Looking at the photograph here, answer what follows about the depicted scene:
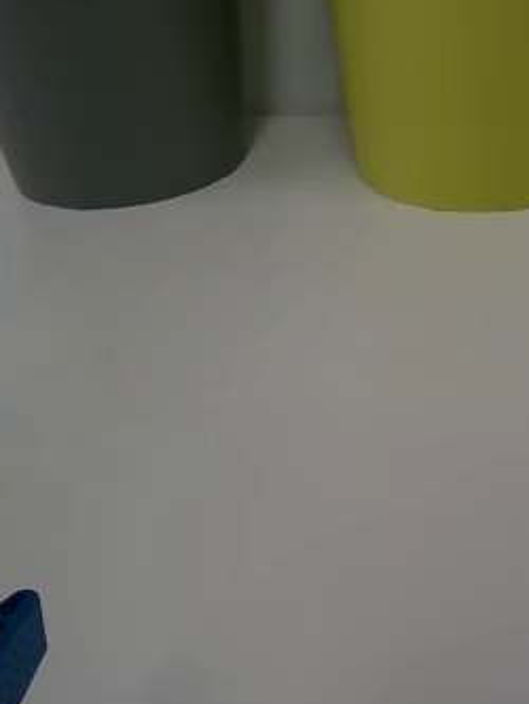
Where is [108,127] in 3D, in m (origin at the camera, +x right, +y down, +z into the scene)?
(-0.089, -0.130, 0.496)

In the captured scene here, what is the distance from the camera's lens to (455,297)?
389mm

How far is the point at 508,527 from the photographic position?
0.265 metres

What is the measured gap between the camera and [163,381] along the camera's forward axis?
0.361 metres

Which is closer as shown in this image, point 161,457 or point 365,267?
point 161,457

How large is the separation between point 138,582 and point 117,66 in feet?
1.034

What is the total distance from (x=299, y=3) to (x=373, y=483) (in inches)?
16.63

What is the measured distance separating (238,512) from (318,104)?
43.0 centimetres

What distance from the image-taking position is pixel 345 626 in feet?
0.796

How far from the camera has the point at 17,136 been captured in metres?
0.516

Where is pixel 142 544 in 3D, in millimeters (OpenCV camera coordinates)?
(-40, 64, 282)

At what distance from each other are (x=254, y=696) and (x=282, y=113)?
0.504 m

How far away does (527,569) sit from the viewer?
0.250 m

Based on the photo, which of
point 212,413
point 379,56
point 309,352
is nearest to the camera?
point 212,413

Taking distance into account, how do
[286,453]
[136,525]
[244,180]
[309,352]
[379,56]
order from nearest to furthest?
[136,525] → [286,453] → [309,352] → [379,56] → [244,180]

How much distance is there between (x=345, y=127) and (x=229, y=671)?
1.496 feet

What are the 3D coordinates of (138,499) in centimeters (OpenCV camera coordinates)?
(-4.4, 5.3, 30.0)

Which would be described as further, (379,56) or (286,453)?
(379,56)

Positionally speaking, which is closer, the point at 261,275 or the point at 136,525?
the point at 136,525

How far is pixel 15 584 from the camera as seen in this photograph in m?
0.274

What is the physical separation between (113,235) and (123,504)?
0.230 m

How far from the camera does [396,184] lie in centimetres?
48.2

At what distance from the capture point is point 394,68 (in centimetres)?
43.8
